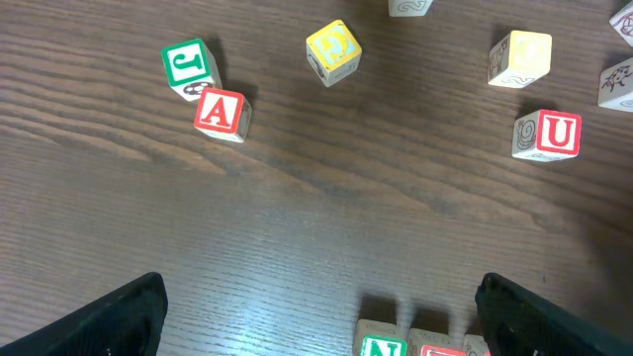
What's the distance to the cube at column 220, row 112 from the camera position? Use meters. Somewhere near 0.22 m.
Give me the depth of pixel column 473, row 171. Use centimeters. It's 25 cm away.
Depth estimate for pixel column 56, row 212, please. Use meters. I'd say 0.25 m.
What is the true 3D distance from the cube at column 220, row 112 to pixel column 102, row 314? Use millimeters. About 172 mm.
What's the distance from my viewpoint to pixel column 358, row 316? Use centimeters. Maybe 24 cm.
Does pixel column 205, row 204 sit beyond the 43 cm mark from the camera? No.
